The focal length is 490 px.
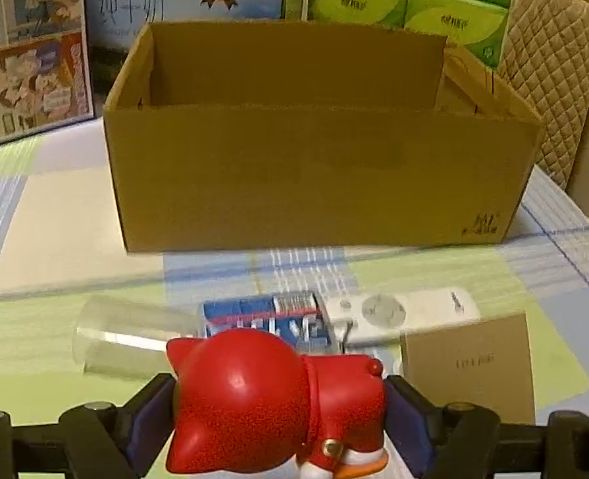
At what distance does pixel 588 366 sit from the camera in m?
0.32

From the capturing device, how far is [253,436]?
4.73 inches

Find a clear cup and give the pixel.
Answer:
(126, 339)

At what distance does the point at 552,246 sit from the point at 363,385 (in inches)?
15.09

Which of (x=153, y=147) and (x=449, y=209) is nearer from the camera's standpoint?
(x=153, y=147)

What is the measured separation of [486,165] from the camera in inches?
14.23

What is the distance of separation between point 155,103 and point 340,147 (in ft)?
0.87

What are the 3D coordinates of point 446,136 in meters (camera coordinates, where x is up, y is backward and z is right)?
(0.076, -0.339, 0.110)

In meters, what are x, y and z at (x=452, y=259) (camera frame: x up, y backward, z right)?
(-0.017, -0.406, 0.135)

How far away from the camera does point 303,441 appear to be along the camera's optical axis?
12.8cm

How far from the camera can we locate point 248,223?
0.37 m

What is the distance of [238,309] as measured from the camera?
30.7 centimetres

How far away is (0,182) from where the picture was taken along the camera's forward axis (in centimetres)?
43.9

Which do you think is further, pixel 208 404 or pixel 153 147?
pixel 153 147

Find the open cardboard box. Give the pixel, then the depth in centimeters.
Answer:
(320, 176), 35.1 centimeters

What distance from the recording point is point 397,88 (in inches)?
20.92

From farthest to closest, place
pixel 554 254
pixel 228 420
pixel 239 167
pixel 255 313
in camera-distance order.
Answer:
pixel 554 254, pixel 239 167, pixel 255 313, pixel 228 420

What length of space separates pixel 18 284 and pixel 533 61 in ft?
2.83

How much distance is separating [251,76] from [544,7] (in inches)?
23.18
